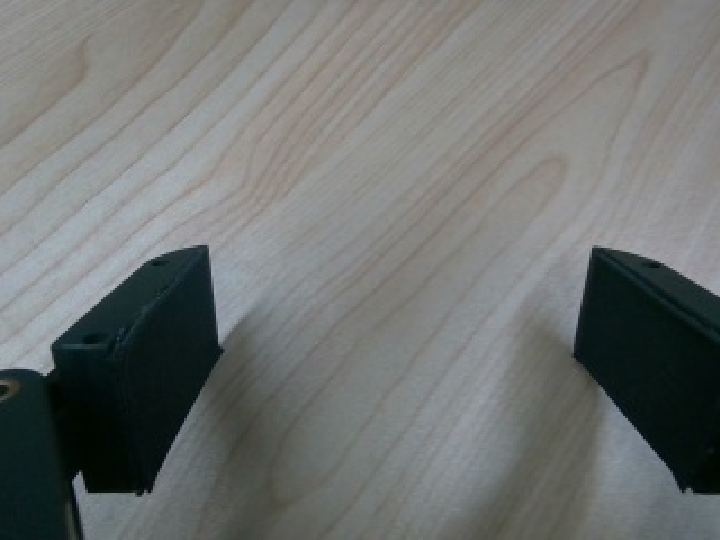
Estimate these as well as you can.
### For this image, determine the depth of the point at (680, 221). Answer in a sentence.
The estimated depth of the point at (680, 221) from the camera is 12 cm.

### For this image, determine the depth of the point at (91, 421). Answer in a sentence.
The estimated depth of the point at (91, 421) from the camera is 6 cm.

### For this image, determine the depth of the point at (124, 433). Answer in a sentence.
The estimated depth of the point at (124, 433) from the camera is 6 cm.

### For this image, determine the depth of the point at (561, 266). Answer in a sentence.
The estimated depth of the point at (561, 266) from the camera is 11 cm.

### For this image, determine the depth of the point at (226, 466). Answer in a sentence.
The estimated depth of the point at (226, 466) from the camera is 9 cm.

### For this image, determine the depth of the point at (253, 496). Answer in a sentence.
The estimated depth of the point at (253, 496) from the camera is 9 cm.

